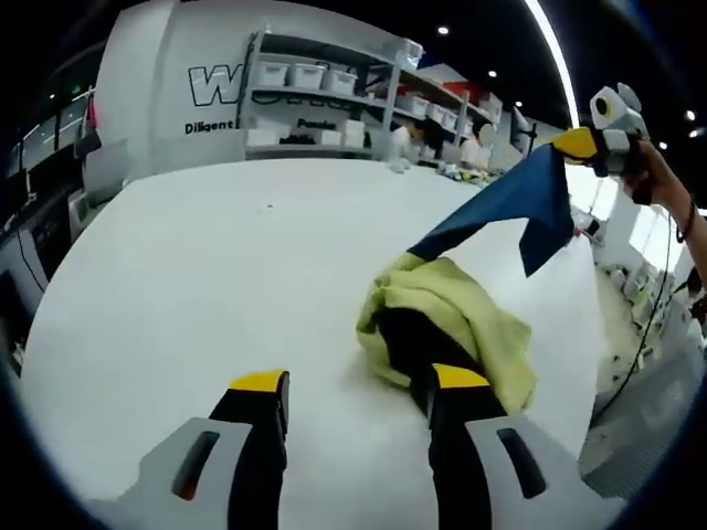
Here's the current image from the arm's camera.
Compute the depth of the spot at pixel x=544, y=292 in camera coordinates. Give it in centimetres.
32 centimetres.
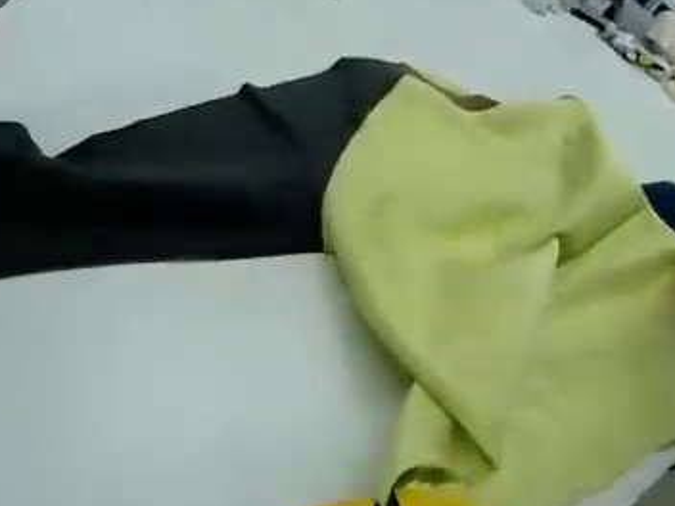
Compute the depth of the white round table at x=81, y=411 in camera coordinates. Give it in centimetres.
13 centimetres.
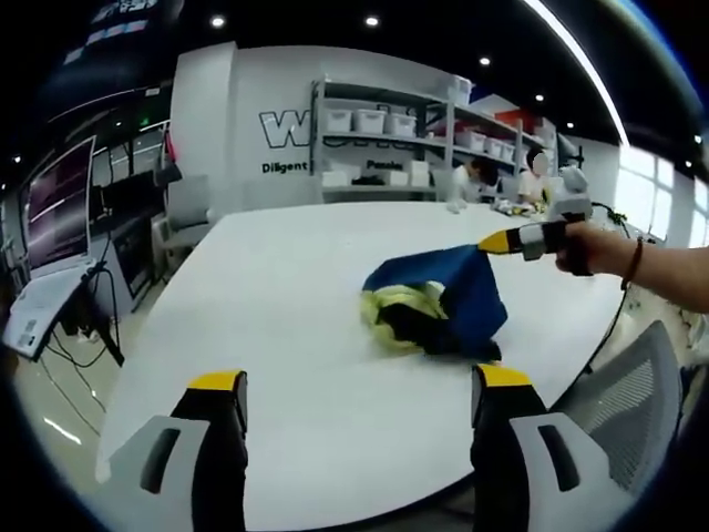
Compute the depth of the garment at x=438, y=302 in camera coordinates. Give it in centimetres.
31 centimetres.
